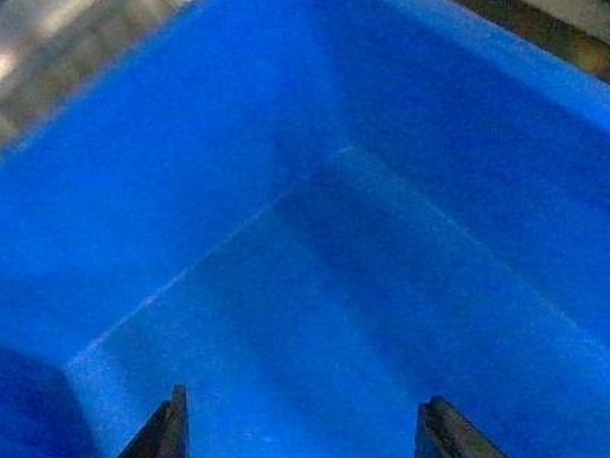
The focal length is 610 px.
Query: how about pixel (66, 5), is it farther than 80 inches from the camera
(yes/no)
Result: No
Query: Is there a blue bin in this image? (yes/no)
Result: Yes
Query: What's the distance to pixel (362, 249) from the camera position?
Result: In camera coordinates, pixel (362, 249) has a depth of 16.6 inches.
